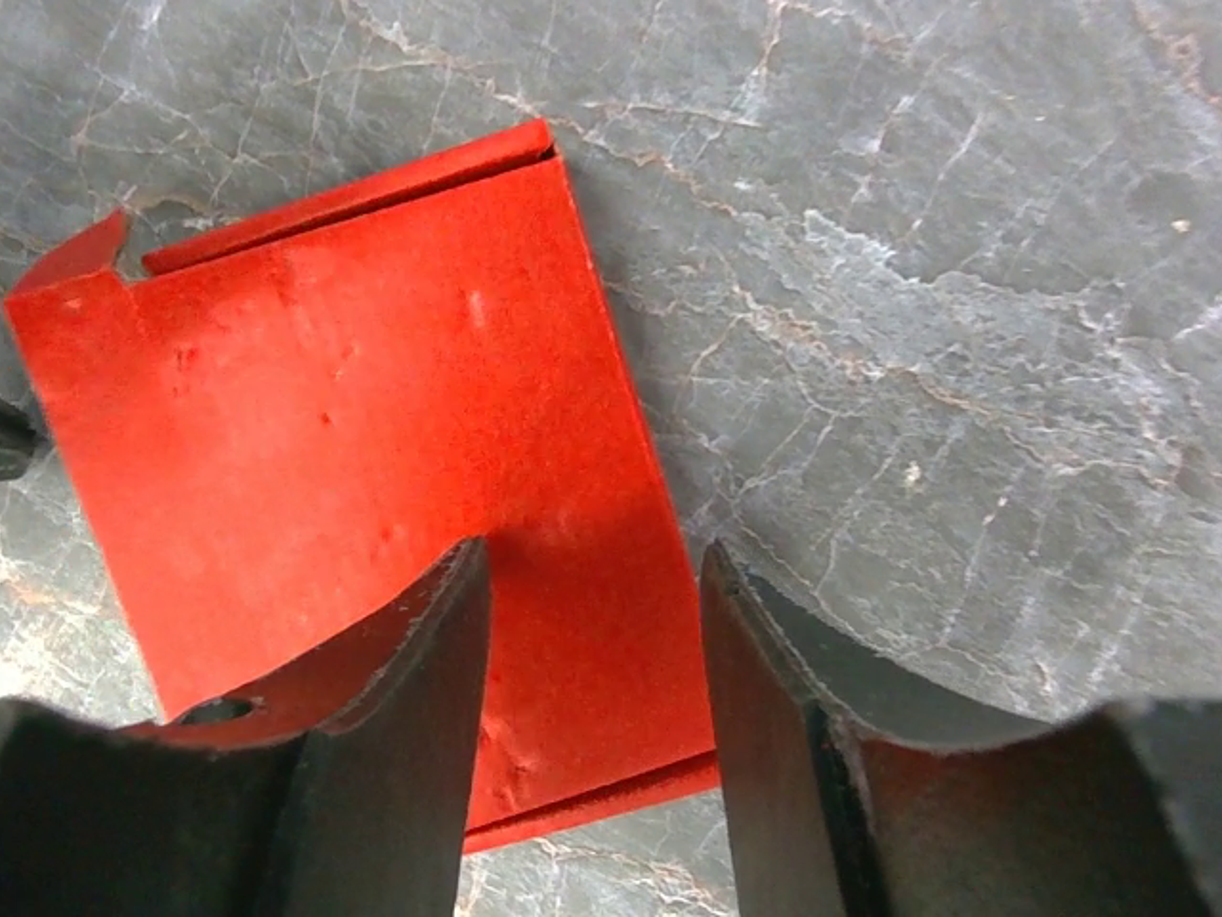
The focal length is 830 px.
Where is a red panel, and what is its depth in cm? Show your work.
Position in the image: (333, 421)
Opposite edges: (117, 594), (646, 425)
Apparent size = sqrt((646 - 117)^2 + (594 - 425)^2) = 555 px
Physical size: about 10.3 cm
Depth = focal length * physical size / apparent size = 830 * 10.3 / 555 = 15.4 cm
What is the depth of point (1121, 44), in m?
0.165
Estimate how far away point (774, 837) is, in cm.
7.8
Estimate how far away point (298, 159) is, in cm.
17.4
